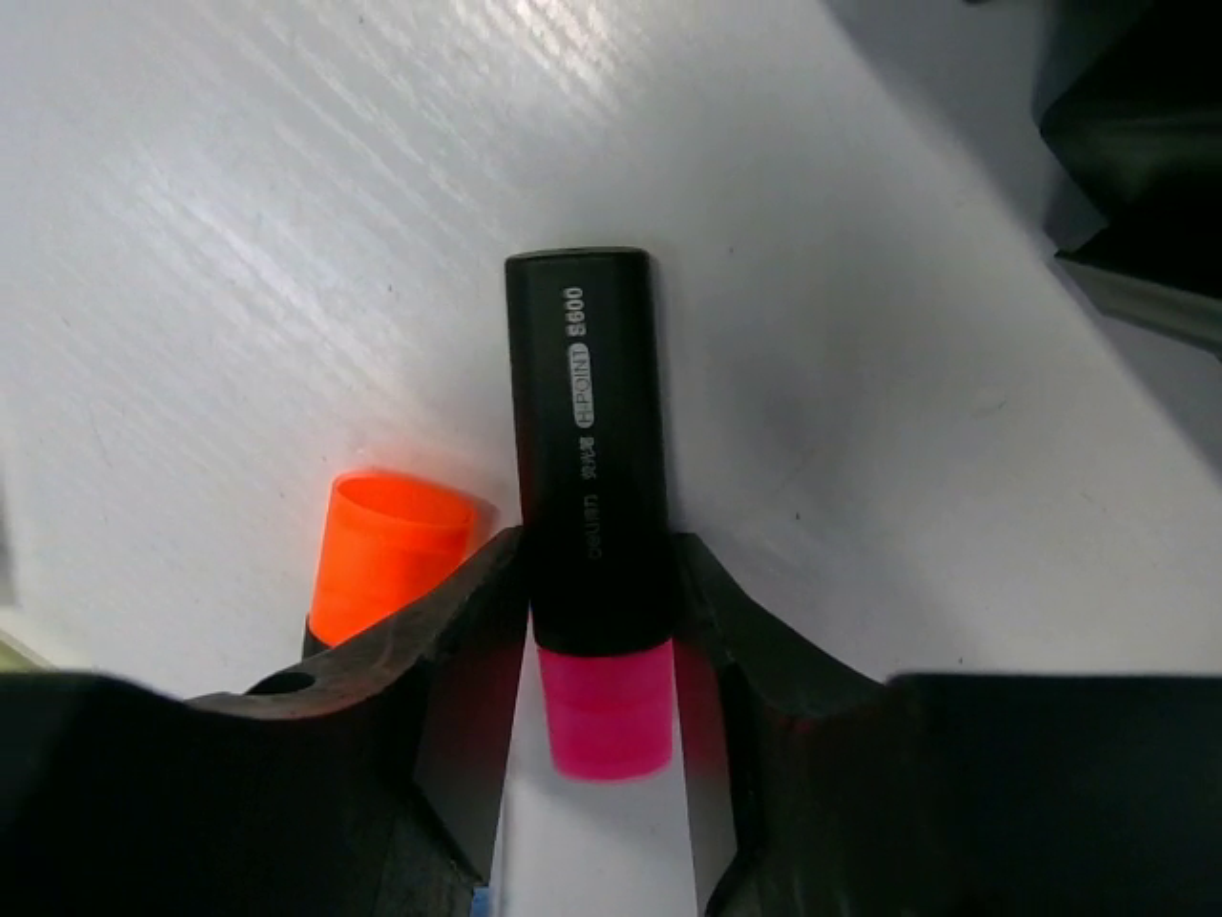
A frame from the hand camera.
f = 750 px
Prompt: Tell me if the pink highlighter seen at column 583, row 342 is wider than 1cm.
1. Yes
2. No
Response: 1

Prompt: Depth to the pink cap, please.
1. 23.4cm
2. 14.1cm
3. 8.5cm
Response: 2

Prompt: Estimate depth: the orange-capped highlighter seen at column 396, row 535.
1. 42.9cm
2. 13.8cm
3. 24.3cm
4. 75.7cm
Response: 2

